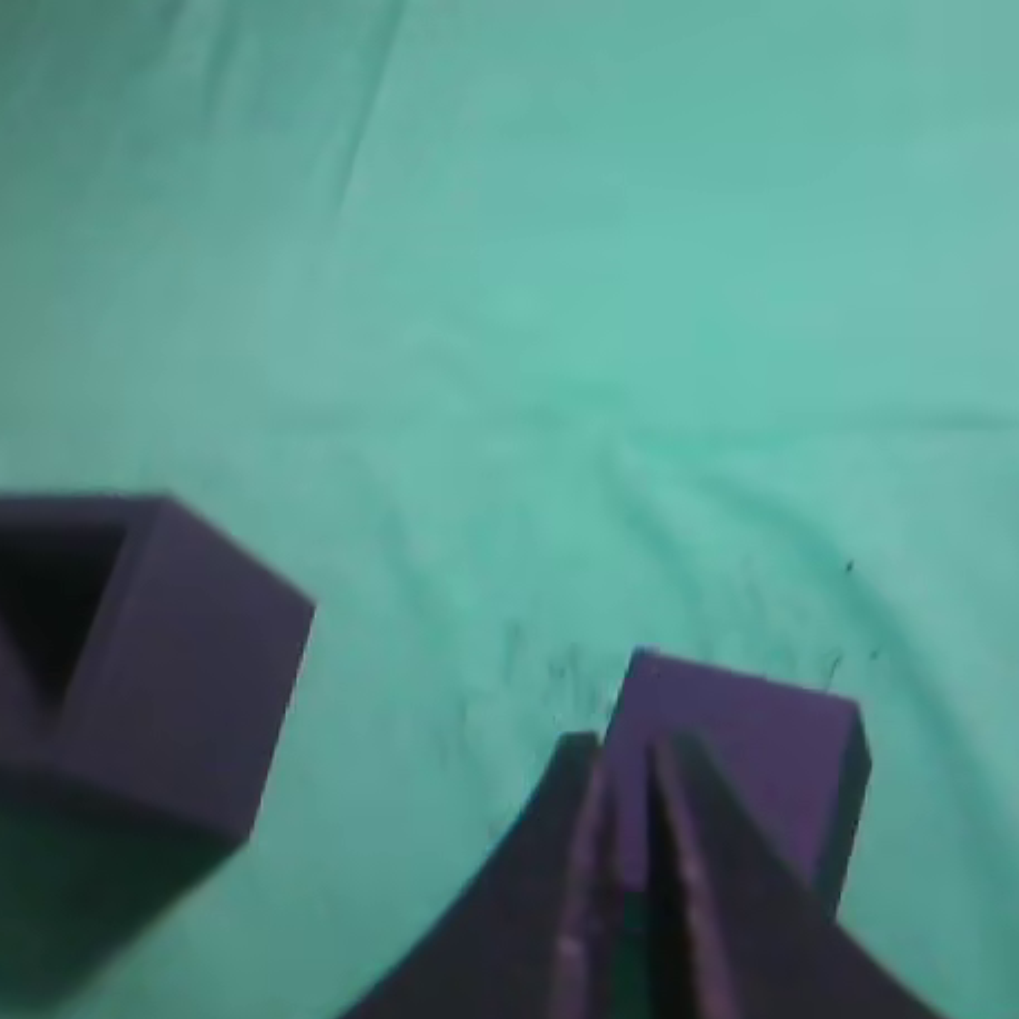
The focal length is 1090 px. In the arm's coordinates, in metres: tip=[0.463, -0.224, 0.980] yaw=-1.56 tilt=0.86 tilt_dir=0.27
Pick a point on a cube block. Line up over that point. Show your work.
Cube block: at (745, 736)
Going straight down, the gripper lands at: (780, 830)
Error right in the image: about -0.007 m
Error up in the image: about 0.021 m
Image right, in the arm's axes = (cos(yaw), sin(yaw)) = (cos(-1.56), sin(-1.56)) = (0.011, -1.000)
Image up, in the arm's axes = (-sin(yaw), cos(yaw)) = (1.000, 0.011)
Move = error right * image right + error up * image up = -0.007 * (0.011, -1.000) + 0.021 * (1.000, 0.011) = (0.021, 0.007) m
New position = tip + move = (0.463, -0.224) + (0.021, 0.007) = (0.484, -0.217) m
Length of the move = sqrt(0.021^2 + 0.007^2) = 0.022 m
Lined up before the move (within 0.02 m)? 0.022 >= 0.02, so no
